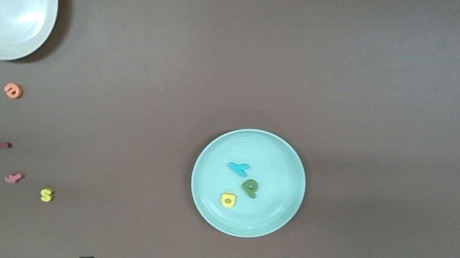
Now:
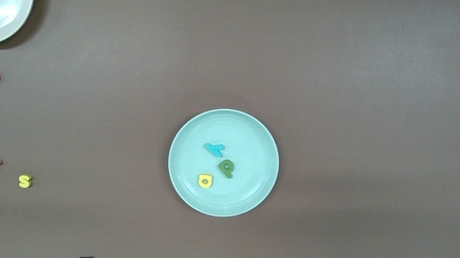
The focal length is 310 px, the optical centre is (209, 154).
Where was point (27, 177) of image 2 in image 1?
[49, 192]
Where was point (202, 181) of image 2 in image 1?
[224, 200]
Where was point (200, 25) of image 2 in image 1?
[227, 41]
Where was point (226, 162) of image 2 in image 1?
[250, 182]
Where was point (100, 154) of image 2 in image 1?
[122, 171]
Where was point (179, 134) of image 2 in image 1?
[203, 153]
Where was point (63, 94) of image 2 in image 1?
[85, 109]
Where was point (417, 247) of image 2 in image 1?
out of view
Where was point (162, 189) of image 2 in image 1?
[183, 206]
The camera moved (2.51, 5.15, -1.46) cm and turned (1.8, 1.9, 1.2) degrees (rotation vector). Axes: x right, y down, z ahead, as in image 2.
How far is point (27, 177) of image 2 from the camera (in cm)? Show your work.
In image 1: (49, 192)
Lens distortion: small
Without the rotation = (49, 192) rotated by (-1.8, -1.9, -1.2) degrees = (36, 206)
Parallax in y = 206 − 177 = 29 px
Pixels from centre = 206 − 154 = 52 px
Depth = (focal length × move down − pixels from centre × move ahead) ÷ parallax = (310 × 5.15 − 52 × (-1.46)) ÷ 29 = (1596.5 − (-75.92)) ÷ 29 = 1672.42 ÷ 29 = 57.7 cm
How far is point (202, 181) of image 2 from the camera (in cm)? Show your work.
In image 1: (224, 200)
Lens distortion: small
Without the rotation = (224, 200) rotated by (-1.8, -1.9, -1.2) degrees = (215, 210)
Parallax in y = 210 − 181 = 29 px
Pixels from centre = 210 − 154 = 56 px
Depth = (focal length × move down − pixels from centre × move ahead) ÷ parallax = (310 × 5.15 − 56 × (-1.46)) ÷ 29 = (1596.5 − (-81.76)) ÷ 29 = 1678.26 ÷ 29 = 57.9 cm
